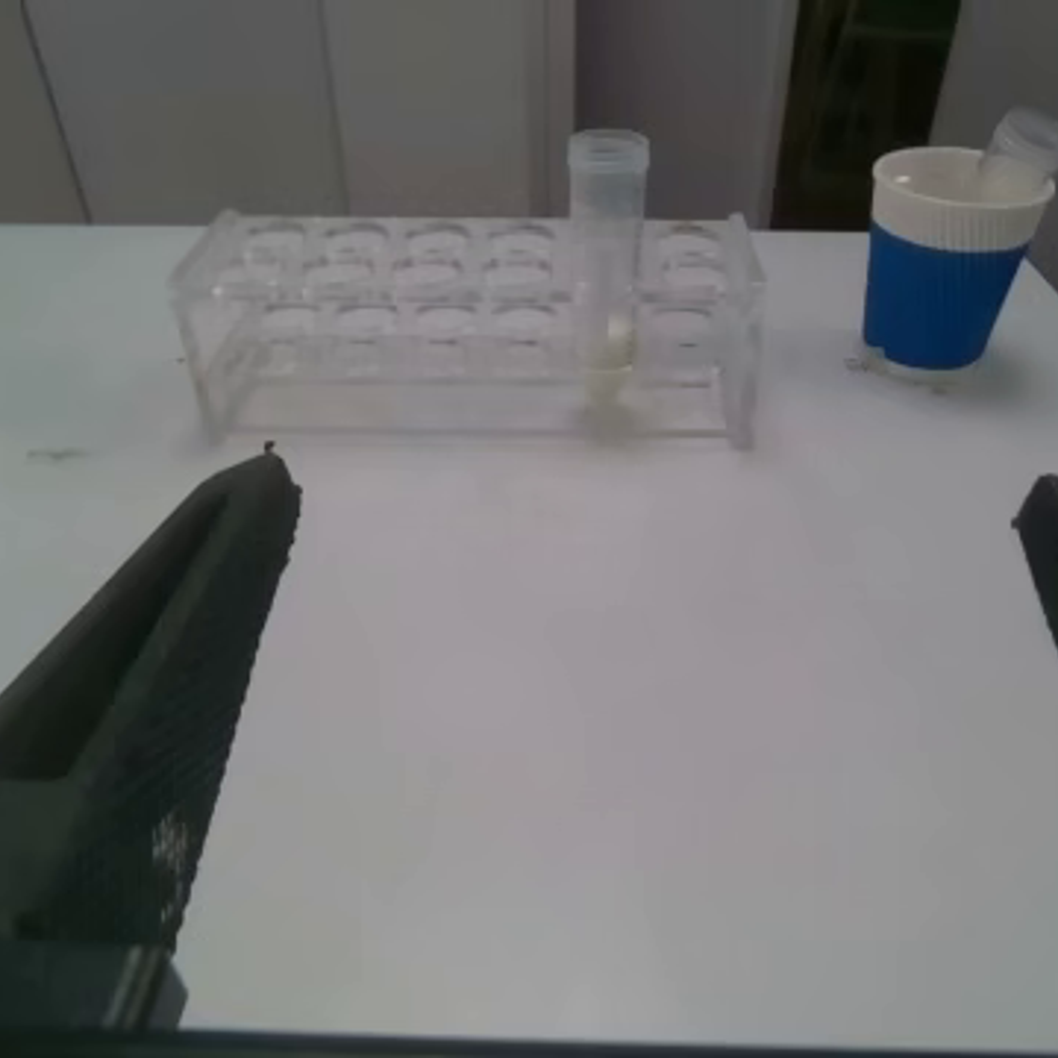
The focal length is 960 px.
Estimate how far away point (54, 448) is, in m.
0.42
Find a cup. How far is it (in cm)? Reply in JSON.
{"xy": [953, 221], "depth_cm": 40.2}
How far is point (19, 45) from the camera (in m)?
1.27
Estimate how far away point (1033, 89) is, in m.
1.41
